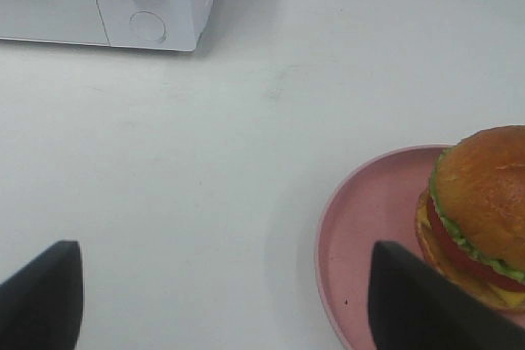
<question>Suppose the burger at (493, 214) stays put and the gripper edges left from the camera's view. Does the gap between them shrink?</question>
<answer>no</answer>
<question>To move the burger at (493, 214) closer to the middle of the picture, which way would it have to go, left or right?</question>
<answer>left</answer>
